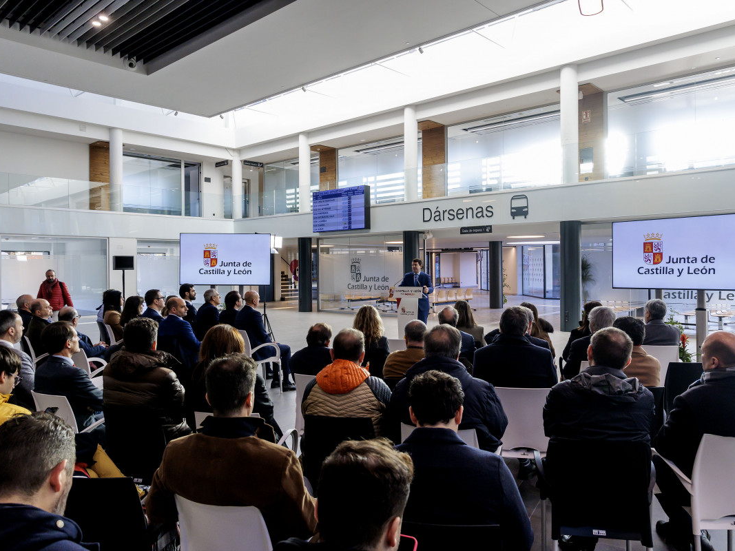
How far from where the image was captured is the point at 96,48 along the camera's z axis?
5803mm

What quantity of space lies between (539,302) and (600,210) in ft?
35.1

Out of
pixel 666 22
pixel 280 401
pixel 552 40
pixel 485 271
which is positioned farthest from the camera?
pixel 485 271

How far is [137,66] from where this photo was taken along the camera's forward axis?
6.39 m

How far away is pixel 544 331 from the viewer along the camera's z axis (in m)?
5.14

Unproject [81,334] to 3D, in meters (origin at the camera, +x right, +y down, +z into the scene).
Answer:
(-3.58, 0.74, 6.40)

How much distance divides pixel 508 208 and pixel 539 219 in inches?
33.4

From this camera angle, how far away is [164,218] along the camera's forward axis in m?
16.6

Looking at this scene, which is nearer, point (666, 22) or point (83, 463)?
point (83, 463)

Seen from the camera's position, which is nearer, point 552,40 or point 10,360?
point 10,360

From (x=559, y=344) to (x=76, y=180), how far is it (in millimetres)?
14755

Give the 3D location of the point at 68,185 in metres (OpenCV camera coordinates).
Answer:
(-8.63, -2.60, 14.77)

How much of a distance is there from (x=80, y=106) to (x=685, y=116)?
16683 millimetres

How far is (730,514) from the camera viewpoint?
230cm

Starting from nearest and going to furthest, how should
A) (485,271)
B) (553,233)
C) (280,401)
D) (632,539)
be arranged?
(632,539), (280,401), (553,233), (485,271)

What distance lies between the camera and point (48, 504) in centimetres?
132

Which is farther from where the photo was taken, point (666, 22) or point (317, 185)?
point (317, 185)

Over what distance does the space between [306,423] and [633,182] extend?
999 cm

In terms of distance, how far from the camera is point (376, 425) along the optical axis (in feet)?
9.19

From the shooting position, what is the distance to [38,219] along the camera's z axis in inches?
555

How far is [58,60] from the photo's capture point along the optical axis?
689cm

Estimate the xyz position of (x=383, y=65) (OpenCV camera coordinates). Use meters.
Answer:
(0.44, -5.75, 13.90)

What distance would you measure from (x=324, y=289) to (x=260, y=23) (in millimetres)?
11821
